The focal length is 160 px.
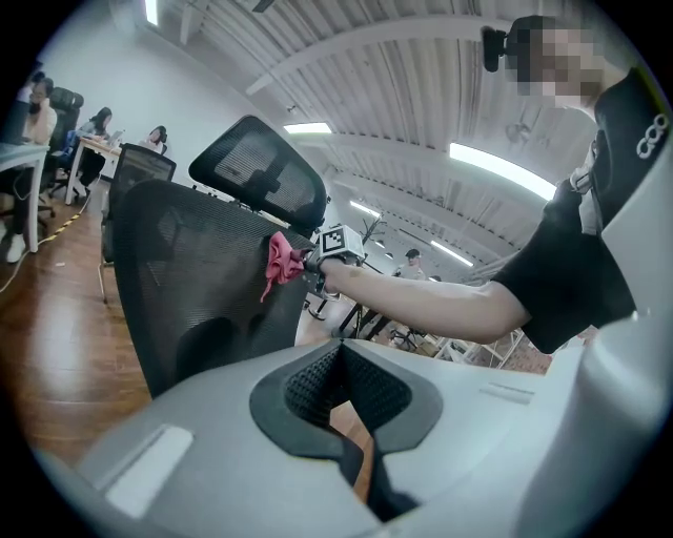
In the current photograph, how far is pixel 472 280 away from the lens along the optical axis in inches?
147.57

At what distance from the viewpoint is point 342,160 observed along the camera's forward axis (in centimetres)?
354.2

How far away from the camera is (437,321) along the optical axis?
23.8 cm

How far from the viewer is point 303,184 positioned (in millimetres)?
377

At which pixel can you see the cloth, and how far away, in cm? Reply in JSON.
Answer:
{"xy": [279, 261], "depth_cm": 37.8}

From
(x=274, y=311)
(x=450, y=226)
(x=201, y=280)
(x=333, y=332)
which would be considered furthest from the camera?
(x=450, y=226)

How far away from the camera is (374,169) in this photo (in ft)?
10.473

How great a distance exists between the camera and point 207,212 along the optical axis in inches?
9.19

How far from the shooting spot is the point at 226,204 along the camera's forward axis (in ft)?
0.859

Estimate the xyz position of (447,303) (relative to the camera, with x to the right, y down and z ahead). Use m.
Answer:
(0.184, 0.065, 0.234)

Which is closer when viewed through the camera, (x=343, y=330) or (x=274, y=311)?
(x=274, y=311)

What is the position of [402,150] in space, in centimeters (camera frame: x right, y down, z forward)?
(95.9, -172.4, 199.7)

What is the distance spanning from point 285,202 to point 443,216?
3.469 m

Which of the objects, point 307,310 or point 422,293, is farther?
point 307,310

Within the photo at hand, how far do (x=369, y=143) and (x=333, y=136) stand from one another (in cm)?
91.6

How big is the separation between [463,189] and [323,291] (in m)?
2.921

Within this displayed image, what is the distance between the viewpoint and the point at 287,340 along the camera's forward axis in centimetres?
46.7

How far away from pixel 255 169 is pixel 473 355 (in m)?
2.972
